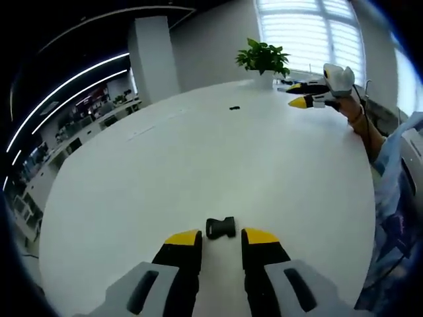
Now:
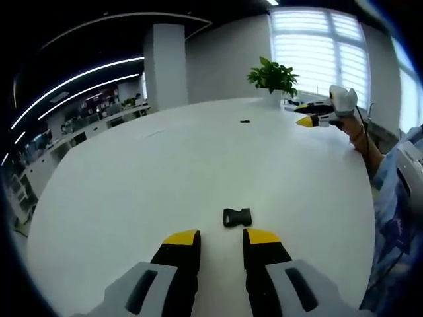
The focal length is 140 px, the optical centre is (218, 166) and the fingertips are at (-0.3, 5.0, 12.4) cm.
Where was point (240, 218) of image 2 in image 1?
[224, 228]
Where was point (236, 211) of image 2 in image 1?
[219, 221]
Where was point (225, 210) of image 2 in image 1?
[208, 220]
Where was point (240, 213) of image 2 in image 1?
[223, 222]
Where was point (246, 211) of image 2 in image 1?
[230, 220]
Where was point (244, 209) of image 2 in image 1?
[228, 218]
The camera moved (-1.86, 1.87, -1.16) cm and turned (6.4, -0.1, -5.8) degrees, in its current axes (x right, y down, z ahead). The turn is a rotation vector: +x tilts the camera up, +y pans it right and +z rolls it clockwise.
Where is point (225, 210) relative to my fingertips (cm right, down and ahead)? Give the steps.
Same point in image 1: (208, 220)
Lens distortion: too large to triangulate
Depth ≈ 14.2 cm
Right of the camera = (x - centre x) · depth / focal length = (225 - 218) · 14.2 / 140 = 0.7 cm
Down from the camera = (y - centre y) · depth / focal length = (210 - 166) · 14.2 / 140 = 4.5 cm
Offset = (right, down, depth) - fingertips = (0.7, 4.5, 14.2) - (-0.3, 5.0, 12.4) = (1.0, -0.5, 1.8) cm
Would the fingertips close on that exact spot? no
